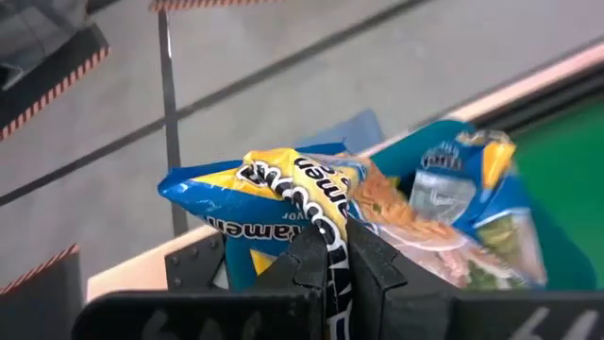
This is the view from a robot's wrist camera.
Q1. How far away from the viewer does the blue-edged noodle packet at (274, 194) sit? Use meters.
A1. 0.11

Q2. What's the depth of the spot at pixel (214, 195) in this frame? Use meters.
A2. 0.11

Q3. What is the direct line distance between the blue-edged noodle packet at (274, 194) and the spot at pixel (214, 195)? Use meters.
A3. 0.02

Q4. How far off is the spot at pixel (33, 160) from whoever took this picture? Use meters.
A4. 1.85

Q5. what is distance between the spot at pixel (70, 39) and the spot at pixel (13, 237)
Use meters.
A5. 1.59

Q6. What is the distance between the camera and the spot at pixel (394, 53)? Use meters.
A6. 1.35

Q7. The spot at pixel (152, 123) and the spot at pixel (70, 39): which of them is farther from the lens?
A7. spot at pixel (70, 39)

